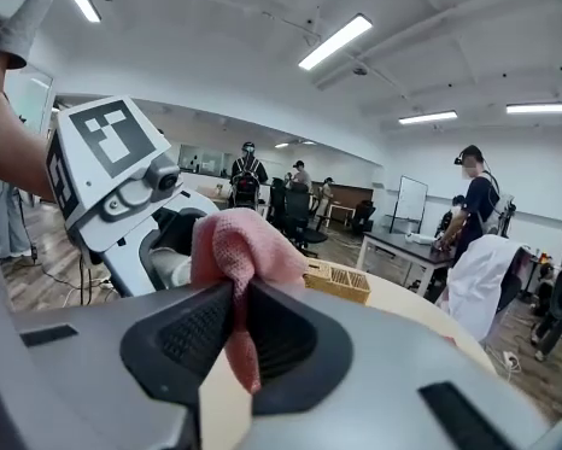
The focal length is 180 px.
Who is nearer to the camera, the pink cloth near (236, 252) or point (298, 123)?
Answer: the pink cloth near (236, 252)
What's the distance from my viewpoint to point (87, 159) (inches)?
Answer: about 2.6 in
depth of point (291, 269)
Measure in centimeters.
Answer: about 11.9 cm
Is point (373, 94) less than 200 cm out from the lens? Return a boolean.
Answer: false
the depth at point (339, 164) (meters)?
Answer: about 5.979 m
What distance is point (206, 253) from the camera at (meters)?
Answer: about 0.111 m
